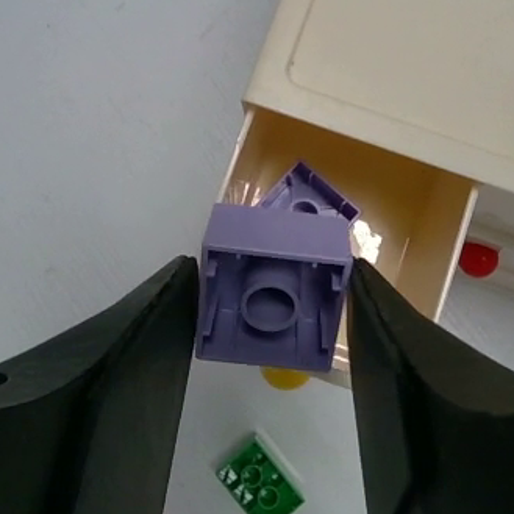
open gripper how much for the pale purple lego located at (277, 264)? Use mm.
33 millimeters

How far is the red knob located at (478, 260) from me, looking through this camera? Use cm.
29.1 centimeters

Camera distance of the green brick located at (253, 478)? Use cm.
37.1 centimeters

